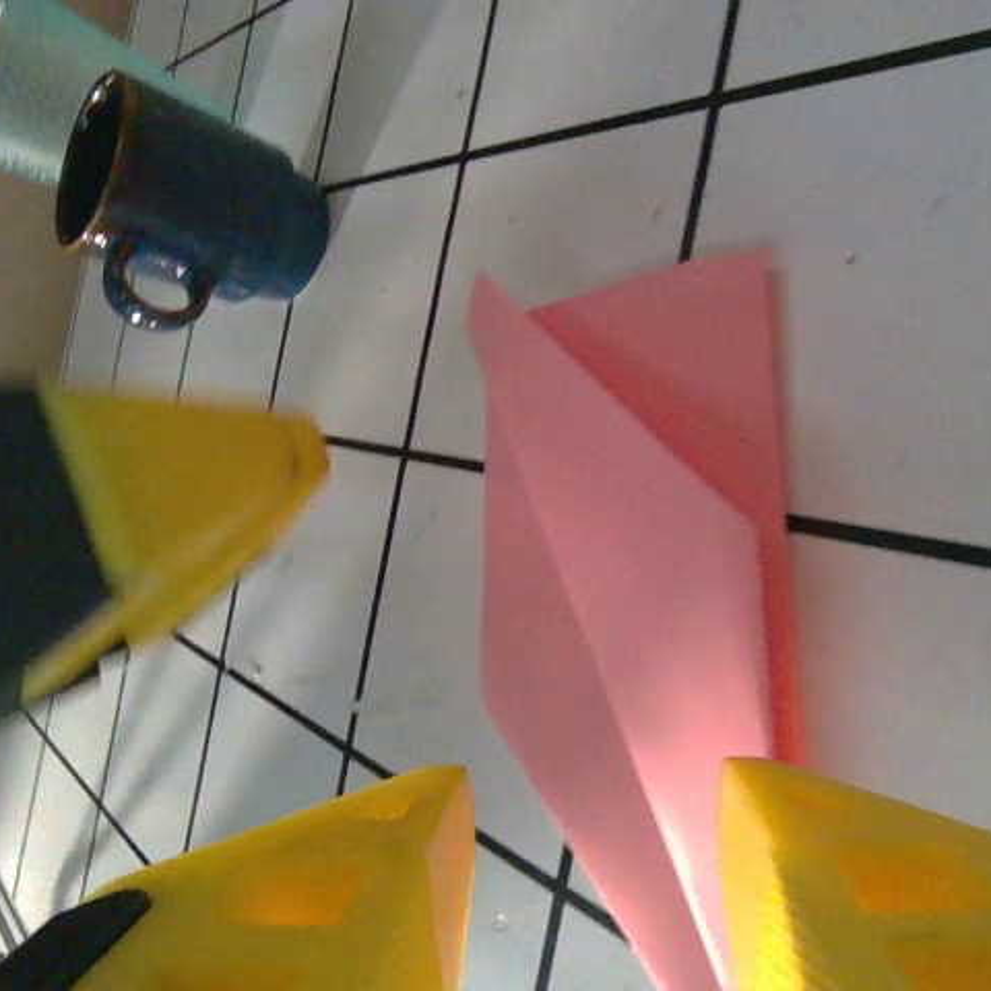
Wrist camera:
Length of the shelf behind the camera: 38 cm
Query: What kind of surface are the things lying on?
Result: They are on a white surface marked with a grid of black lines.
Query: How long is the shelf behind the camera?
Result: 38 cm
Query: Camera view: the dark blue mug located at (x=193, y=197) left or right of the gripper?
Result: left
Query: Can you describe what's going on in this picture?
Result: A folded piece of pink paper lies on a white surface with black grid lines, between the yellow fingers of a gripper at the bottom of the view. A dark blue mug lies on its side toward the upper left. Another yellow-tipped gripper finger, with a dark part behind it, reaches in from the left edge.
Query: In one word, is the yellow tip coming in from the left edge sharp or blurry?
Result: Blurry
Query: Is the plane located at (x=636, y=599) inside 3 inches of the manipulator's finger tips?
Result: no
